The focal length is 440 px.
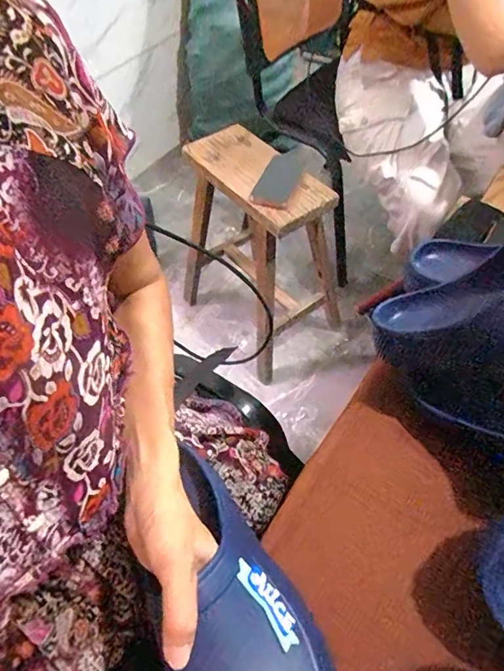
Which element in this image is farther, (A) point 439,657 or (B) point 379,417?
(B) point 379,417

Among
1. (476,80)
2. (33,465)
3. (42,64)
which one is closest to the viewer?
(42,64)

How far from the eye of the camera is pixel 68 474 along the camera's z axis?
29.2cm

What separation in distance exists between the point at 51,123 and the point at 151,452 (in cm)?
23.4

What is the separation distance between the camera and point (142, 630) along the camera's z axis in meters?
0.435

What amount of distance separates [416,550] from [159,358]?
0.290 meters

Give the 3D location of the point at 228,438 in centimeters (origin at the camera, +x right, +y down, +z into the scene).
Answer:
(-3.1, 13.3, 56.6)

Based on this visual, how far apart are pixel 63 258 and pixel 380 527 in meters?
0.358

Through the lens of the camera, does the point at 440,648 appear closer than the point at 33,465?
No

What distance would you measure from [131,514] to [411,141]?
1.014m

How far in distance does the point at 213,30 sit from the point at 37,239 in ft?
6.273

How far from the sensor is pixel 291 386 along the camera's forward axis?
1.245m

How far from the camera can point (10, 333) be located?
0.225m

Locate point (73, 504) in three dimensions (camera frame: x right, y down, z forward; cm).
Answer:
(-12.3, 11.7, 30.3)

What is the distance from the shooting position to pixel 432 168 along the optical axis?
949 mm

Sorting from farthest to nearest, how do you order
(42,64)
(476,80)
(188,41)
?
(188,41)
(476,80)
(42,64)

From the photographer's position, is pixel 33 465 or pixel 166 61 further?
pixel 166 61

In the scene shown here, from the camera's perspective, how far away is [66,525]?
313mm

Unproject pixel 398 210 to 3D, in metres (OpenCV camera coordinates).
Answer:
(0.334, -0.286, 1.002)

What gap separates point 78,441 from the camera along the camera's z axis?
0.282m

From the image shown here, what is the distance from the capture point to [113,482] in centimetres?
32.9

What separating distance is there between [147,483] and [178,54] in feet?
6.647

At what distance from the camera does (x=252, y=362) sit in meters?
1.280
